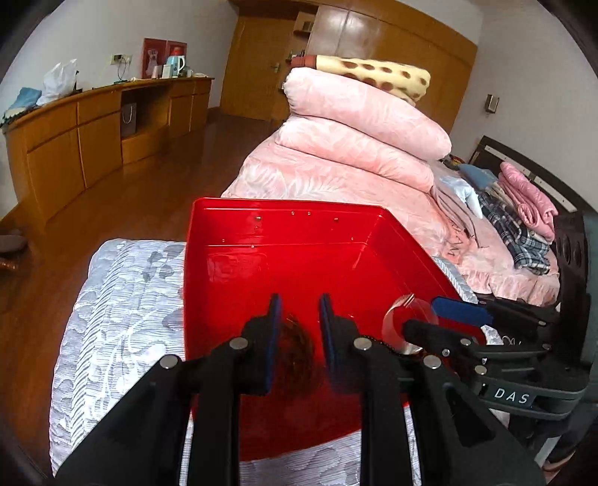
the spot at pixel [214, 94] z distance from camera (centimetres) = 287.6
Euclidean distance the spot at pixel [372, 348] to the spot at pixel [214, 94] (centimetres) = 395.3
the spot at pixel [266, 408] vs the spot at pixel [197, 88] nearer camera = spot at pixel [266, 408]
the spot at pixel [197, 88] distance from the spot at pixel [181, 364] (centimetres) = 252.8
the spot at pixel [266, 408] distance from the spot at pixel [207, 196] (centimetres) = 128.0
measured depth of the spot at pixel [181, 364] (centimetres) = 6.5
the spot at pixel [207, 196] vs the spot at pixel [372, 348] depth delta (centimetres) = 116.4
estimated depth of the spot at pixel [443, 315] (centimetres) = 16.1
